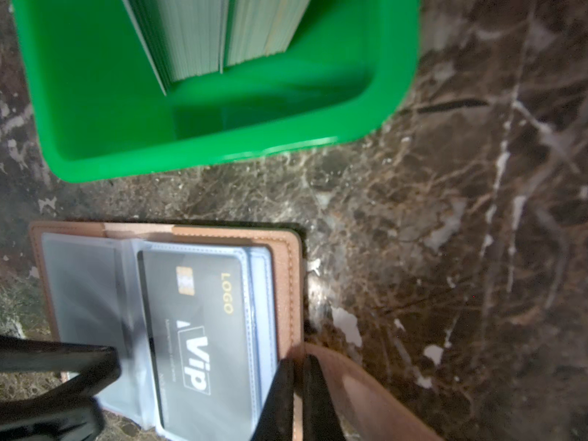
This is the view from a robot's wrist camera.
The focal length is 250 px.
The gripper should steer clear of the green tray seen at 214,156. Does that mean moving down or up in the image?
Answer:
down
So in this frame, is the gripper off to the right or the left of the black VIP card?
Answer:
right
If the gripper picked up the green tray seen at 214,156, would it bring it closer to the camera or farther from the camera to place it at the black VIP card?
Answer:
farther
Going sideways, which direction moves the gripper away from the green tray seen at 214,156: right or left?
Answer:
right
